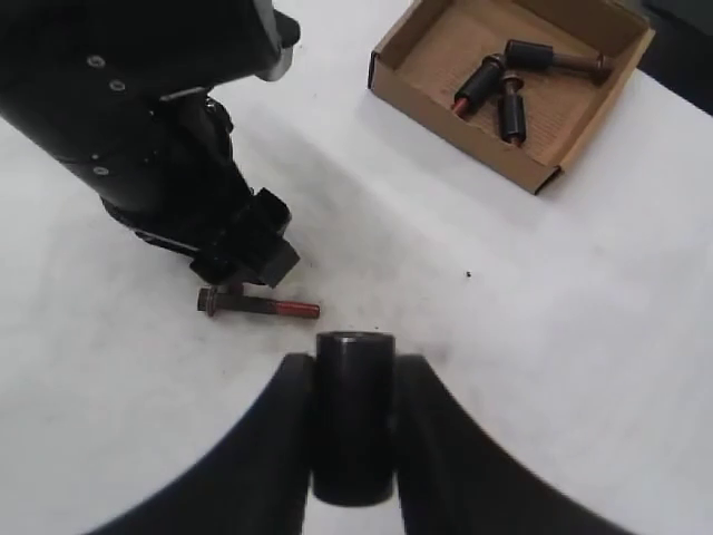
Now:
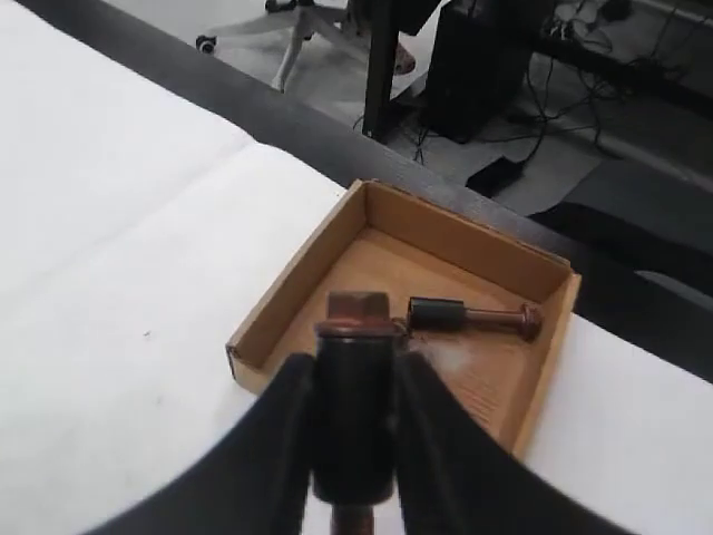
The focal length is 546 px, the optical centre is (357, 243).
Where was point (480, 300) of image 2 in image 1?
[564, 51]
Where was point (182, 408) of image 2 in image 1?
[331, 99]
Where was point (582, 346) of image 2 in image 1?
[639, 96]
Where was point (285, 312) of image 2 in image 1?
[410, 38]
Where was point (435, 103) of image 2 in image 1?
out of view
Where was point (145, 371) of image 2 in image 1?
[302, 71]
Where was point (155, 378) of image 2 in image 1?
[310, 76]
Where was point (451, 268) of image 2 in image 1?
[544, 22]
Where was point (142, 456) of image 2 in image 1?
[306, 126]
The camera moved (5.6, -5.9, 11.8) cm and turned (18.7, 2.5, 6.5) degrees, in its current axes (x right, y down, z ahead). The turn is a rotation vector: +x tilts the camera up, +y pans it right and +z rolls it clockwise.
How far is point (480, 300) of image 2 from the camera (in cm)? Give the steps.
In image 1: (564, 51)
Lens distortion: small
Without the rotation = (564, 51) rotated by (-18.7, -2.5, -6.5) degrees = (514, 219)
Disparity in y = 219 - 300 = -81 px
Pixels from centre = 219 - 243 = -24 px
Depth = (focal length * move down - pixels from centre * move ahead) / disparity = (546 * (-5.9) - (-24) * 11.8) / (-81) = (-3221.4 - (-283.2)) / (-81) = -2938.2 / (-81) = 36.3 cm
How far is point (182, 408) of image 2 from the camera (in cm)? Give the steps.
In image 1: (331, 99)
Lens distortion: small
Without the rotation = (331, 99) rotated by (-18.7, -2.5, -6.5) degrees = (302, 285)
Disparity in y = 285 - 408 = -123 px
Pixels from centre = 285 - 243 = 42 px
Depth = (focal length * move down - pixels from centre * move ahead) / disparity = (546 * (-5.9) - 42 * 11.8) / (-123) = (-3221.4 - 495.6) / (-123) = -3717 / (-123) = 30.2 cm
